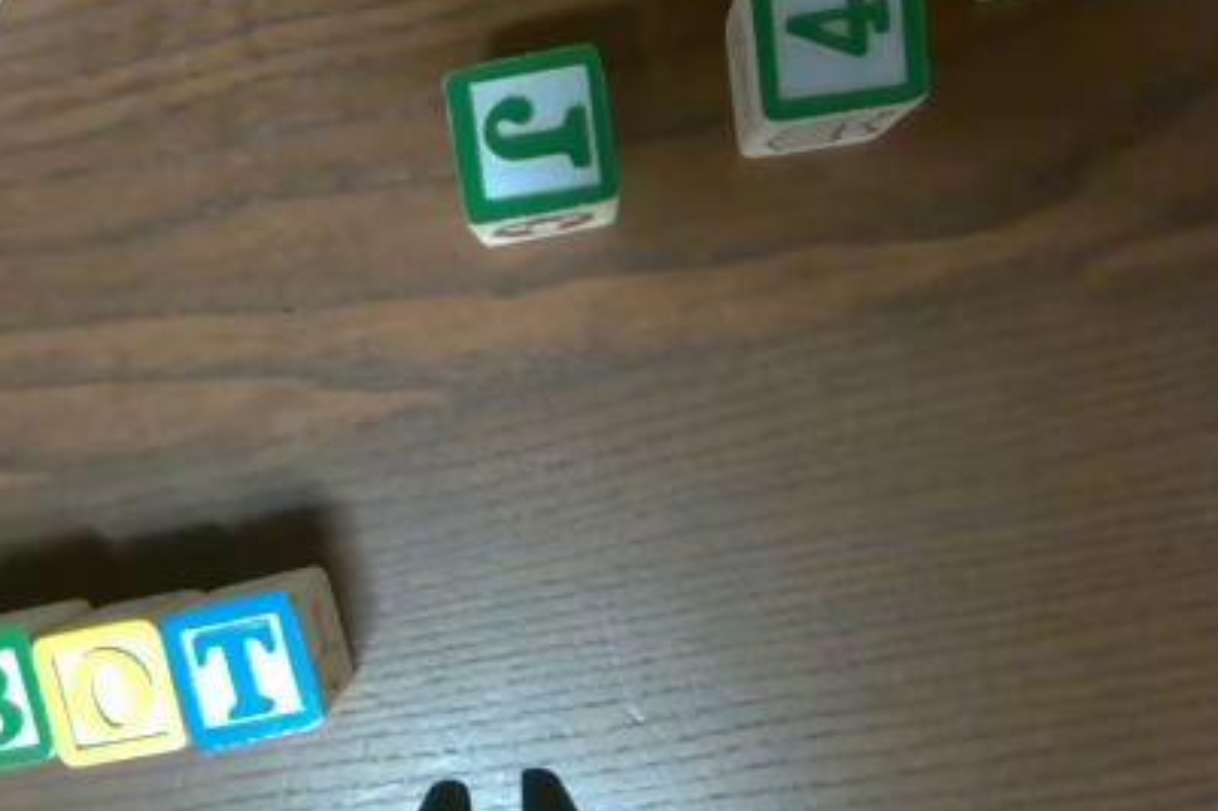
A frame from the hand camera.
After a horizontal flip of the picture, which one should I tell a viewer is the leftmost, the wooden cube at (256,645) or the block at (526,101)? the block
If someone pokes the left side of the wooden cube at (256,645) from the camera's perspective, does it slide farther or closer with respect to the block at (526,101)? closer
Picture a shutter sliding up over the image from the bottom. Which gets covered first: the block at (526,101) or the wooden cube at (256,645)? the wooden cube
